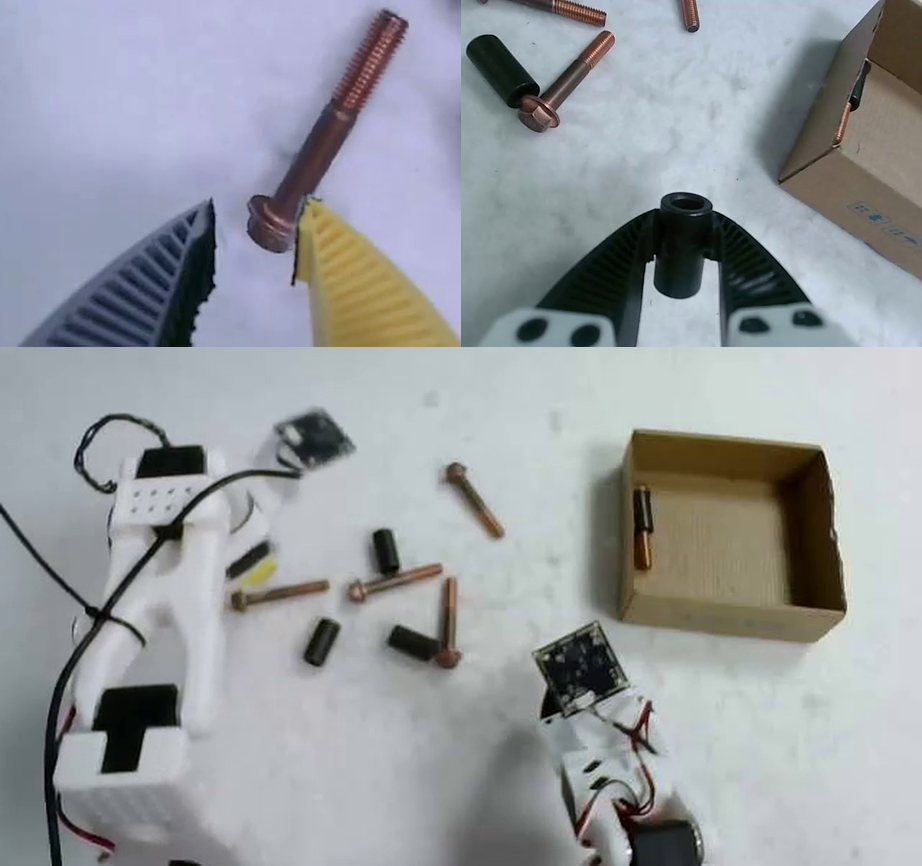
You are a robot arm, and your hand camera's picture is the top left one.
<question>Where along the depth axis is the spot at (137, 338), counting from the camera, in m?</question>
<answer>The depth is 0.091m.</answer>
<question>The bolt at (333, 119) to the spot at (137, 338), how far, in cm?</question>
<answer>Just about 8.3cm.</answer>
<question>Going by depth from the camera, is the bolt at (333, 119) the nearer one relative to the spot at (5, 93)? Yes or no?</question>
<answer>yes</answer>
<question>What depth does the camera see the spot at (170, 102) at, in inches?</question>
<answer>Roughly 6.6in.</answer>
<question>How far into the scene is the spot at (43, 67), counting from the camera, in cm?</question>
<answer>That's 17.0cm.</answer>
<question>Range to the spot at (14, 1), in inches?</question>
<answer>Around 6.4in.</answer>
